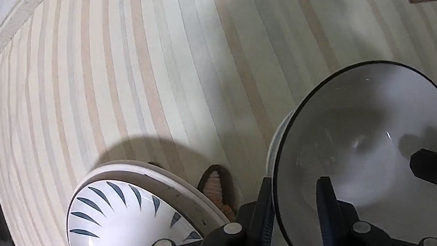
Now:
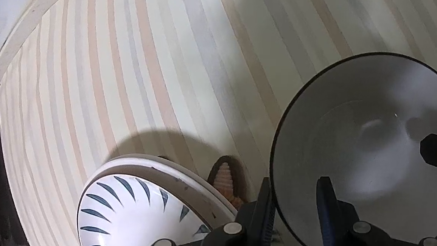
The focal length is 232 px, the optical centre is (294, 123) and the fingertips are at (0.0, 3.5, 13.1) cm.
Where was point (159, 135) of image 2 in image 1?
[150, 142]
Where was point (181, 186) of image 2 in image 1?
[172, 193]
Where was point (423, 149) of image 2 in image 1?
[413, 163]
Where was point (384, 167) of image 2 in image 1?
[372, 179]
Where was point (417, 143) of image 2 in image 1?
[407, 157]
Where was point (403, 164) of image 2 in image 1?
[391, 177]
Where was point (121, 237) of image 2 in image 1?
[111, 241]
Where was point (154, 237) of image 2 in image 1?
[144, 241]
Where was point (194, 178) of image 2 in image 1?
[185, 185]
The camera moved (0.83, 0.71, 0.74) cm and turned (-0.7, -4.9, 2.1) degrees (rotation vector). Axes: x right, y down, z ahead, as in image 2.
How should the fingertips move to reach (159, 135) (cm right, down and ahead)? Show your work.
In image 1: (150, 142)
Lens distortion: too large to triangulate
Depth ≈ 19.2 cm
Right of the camera ≈ -12.8 cm
Down from the camera ≈ 1.1 cm
From the fingertips = (right, down, depth) − fingertips = (-12.8, 1.1, 19.2) − (0.0, 3.5, 13.1) = (-12.8, -2.4, 6.1) cm
Between the fingers? no
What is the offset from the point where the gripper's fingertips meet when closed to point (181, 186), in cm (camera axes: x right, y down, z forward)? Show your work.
In image 1: (172, 193)
Lens distortion: too large to triangulate
Depth ≈ 15.4 cm
Right of the camera ≈ -8.5 cm
Down from the camera ≈ 4.7 cm
From the fingertips = (right, down, depth) − fingertips = (-8.5, 4.7, 15.4) − (0.0, 3.5, 13.1) = (-8.5, 1.2, 2.3) cm
Between the fingers? no
